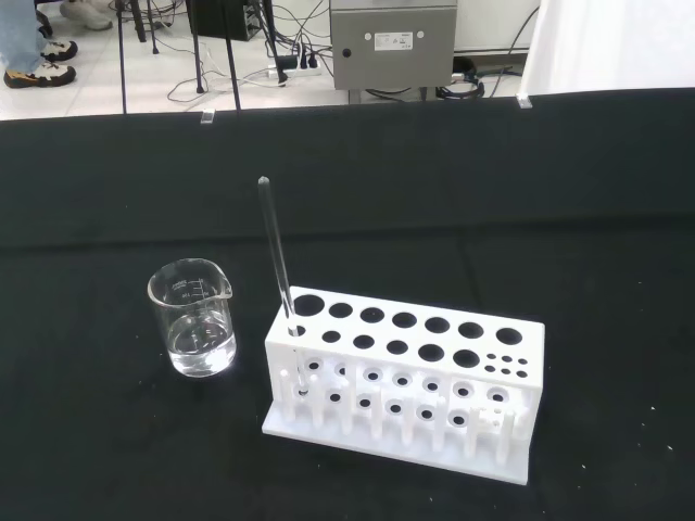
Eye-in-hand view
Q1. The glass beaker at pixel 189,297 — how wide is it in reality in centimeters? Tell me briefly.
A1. About 6.2cm.

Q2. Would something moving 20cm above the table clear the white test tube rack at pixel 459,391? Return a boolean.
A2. True

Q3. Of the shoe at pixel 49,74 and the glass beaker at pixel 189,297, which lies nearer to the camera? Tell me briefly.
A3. The glass beaker.

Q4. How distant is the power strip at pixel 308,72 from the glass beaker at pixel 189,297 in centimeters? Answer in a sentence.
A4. The distance is about 232.2cm.

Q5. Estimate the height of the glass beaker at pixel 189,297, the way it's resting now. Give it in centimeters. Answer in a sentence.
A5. It's 9.8cm tall.

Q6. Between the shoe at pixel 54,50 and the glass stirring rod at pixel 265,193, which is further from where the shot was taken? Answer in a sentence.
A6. The shoe, it's more distant.

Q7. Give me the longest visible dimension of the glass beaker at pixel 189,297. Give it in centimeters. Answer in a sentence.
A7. It's about 11.5cm long.

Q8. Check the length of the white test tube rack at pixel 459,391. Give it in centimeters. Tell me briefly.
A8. Approximately 22.5cm.

